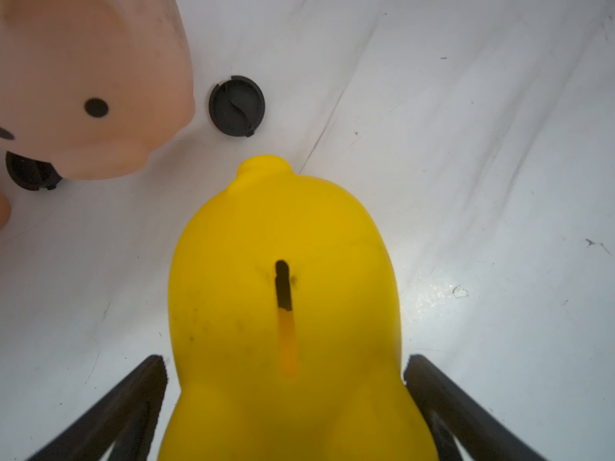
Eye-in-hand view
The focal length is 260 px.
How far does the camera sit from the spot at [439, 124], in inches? 7.0
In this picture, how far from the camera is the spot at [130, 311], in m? 0.166
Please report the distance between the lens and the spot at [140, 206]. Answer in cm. 16.3
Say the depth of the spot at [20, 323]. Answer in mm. 160
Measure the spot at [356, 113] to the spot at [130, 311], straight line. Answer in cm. 19.5
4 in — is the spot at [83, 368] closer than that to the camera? nope
